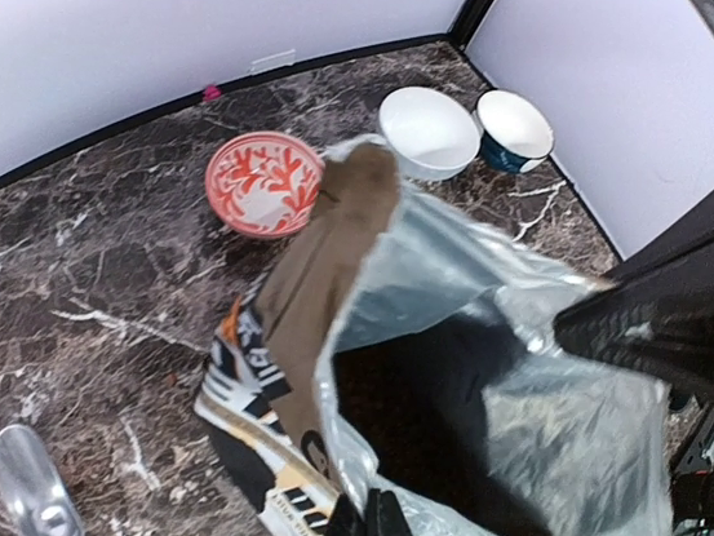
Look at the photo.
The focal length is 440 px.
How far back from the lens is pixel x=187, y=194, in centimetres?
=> Approximately 43.4cm.
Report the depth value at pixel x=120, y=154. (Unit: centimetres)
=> Approximately 43.2cm.
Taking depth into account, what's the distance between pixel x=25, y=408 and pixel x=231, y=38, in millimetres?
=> Approximately 457mm.
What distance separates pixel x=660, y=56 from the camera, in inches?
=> Approximately 17.2in.
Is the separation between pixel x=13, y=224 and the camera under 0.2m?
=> No.
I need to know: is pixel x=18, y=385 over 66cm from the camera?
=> No.
